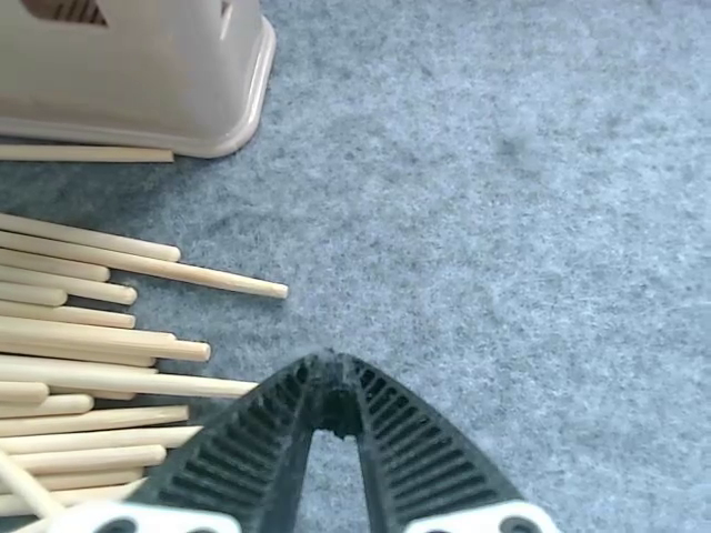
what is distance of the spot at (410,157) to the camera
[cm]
Roughly 18.9 centimetres from the viewpoint.
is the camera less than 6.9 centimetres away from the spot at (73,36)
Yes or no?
no
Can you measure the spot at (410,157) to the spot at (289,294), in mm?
~70 millimetres
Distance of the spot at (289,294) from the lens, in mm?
It's 168 millimetres away.
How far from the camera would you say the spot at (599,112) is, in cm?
It's about 20.1 centimetres away.
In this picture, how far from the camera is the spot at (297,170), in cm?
About 18.6 centimetres.
